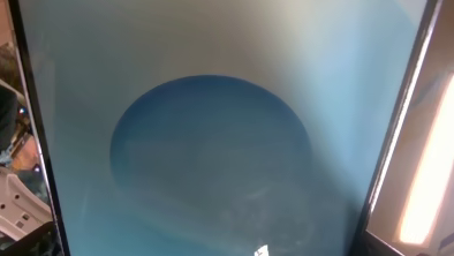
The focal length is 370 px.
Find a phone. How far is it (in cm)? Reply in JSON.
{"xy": [221, 28], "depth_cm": 6.6}
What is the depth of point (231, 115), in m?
0.07
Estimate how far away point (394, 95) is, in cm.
7.0
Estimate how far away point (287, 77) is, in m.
0.07
